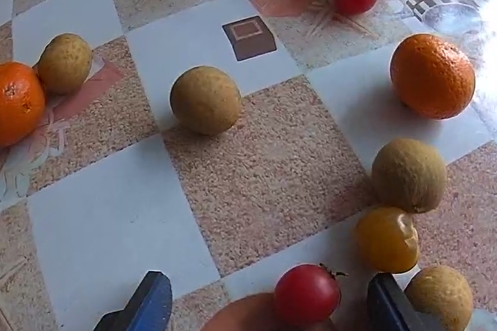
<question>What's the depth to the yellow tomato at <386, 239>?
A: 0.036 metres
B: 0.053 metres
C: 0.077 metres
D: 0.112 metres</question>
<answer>D</answer>
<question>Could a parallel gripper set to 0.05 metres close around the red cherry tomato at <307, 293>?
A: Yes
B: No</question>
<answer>A</answer>
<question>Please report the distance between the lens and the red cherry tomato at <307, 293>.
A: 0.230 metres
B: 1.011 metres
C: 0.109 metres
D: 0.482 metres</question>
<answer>C</answer>
